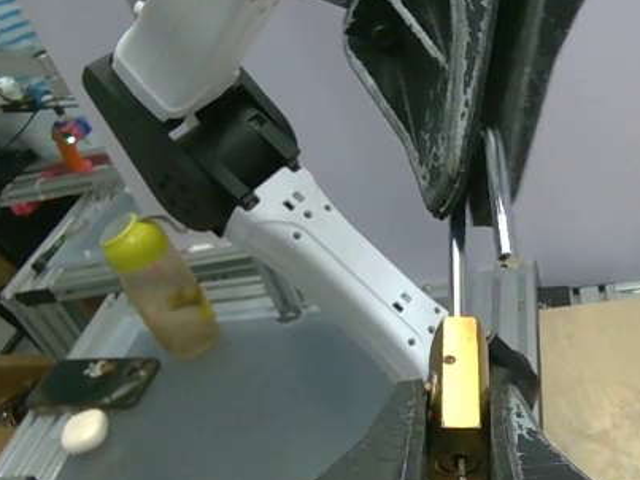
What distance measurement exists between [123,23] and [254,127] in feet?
1.605

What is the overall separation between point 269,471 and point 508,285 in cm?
32.9

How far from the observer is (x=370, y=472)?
3.56 inches

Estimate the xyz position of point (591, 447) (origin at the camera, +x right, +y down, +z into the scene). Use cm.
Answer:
(23.8, 18.4, 56.8)

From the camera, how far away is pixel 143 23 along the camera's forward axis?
0.438m

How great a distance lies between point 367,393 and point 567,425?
0.210 metres

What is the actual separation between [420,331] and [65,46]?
26.75 inches

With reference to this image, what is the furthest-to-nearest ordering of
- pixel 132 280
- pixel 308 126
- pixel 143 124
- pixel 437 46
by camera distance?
pixel 132 280, pixel 308 126, pixel 143 124, pixel 437 46

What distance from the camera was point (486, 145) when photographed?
0.159m

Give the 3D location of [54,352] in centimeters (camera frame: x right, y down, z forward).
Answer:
(-44.6, 19.7, 130.6)

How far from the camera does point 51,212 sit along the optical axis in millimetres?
1642

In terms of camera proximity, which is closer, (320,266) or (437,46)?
(437,46)

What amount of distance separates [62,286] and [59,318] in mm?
67

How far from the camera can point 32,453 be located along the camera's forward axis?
806mm

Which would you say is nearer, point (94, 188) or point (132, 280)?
point (132, 280)

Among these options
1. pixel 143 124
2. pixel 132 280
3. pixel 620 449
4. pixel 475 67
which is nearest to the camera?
pixel 475 67

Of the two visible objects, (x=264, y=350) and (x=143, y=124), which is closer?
(x=143, y=124)

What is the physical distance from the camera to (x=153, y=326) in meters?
0.846

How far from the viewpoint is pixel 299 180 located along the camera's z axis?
0.508 metres

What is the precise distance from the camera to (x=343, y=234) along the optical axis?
1.662 ft

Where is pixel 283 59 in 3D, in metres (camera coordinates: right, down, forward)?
(-0.031, -0.176, 0.712)

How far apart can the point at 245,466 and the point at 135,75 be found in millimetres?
394

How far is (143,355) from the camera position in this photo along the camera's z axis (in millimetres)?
888
